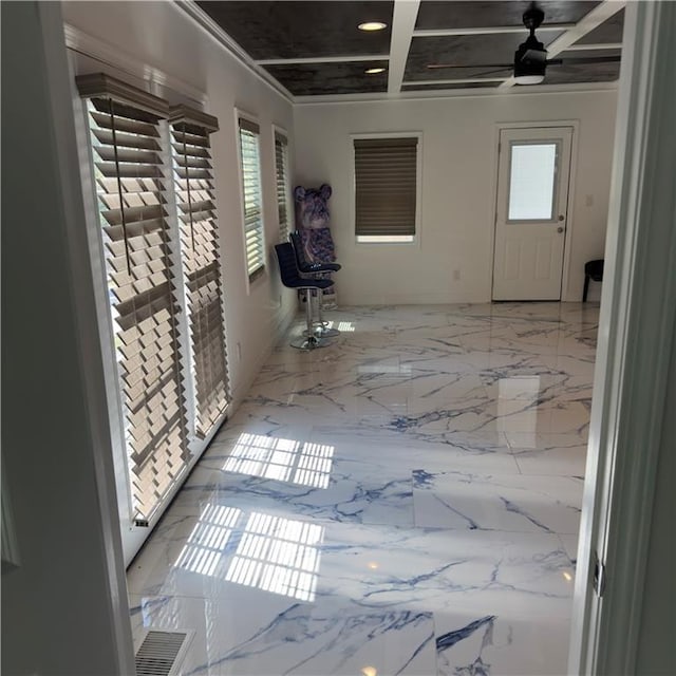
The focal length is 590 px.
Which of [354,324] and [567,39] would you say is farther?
[354,324]

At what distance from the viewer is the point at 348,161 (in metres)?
6.73

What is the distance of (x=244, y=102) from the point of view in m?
4.31

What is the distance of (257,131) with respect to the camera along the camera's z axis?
4.58 metres

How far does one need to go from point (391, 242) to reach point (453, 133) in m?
1.37

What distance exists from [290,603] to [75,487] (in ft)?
5.20

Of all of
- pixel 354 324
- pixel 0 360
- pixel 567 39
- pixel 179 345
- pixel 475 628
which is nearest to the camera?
pixel 0 360

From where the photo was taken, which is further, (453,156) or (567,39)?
(453,156)

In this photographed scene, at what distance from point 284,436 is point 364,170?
13.5 ft

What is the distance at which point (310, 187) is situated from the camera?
6832 millimetres

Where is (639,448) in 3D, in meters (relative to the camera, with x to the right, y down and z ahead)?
(0.43, 0.16, 0.84)

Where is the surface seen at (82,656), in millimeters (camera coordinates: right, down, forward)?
(-342, 428, 798)

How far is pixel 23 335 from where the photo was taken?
2.17ft

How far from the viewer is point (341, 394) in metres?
4.21

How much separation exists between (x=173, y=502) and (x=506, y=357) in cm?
314

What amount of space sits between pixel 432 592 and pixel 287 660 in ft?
1.95

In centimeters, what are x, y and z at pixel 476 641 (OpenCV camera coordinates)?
(45, 99, 194)

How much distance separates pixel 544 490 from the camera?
9.37 feet

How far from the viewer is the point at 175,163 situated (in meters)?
2.81

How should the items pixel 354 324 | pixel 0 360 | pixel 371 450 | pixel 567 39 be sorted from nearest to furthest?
pixel 0 360, pixel 371 450, pixel 567 39, pixel 354 324

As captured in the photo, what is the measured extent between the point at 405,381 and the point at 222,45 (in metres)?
2.58

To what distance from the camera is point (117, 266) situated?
2146 mm
